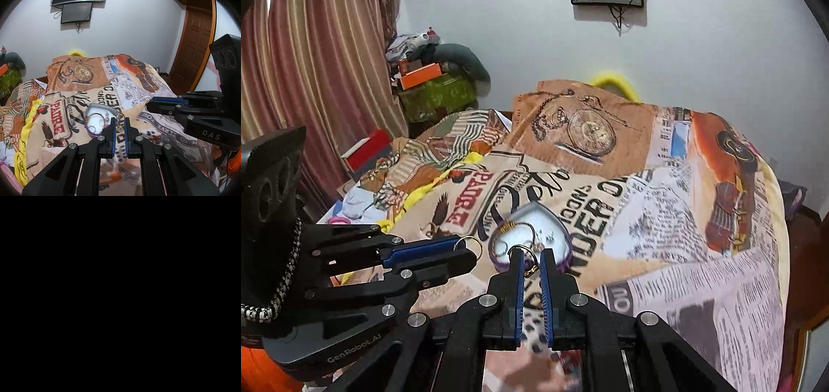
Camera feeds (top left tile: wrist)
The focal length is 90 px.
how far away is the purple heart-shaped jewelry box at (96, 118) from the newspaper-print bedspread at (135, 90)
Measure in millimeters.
That's roughly 211 mm.
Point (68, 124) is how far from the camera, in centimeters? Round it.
Maybe 23 cm.
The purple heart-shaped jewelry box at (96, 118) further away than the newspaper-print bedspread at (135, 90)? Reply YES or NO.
NO
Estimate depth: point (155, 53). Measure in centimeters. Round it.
I'd say 164 cm.
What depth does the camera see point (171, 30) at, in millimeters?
It's roughly 1358 mm from the lens.
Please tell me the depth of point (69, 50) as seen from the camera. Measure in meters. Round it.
Approximately 1.04 m.
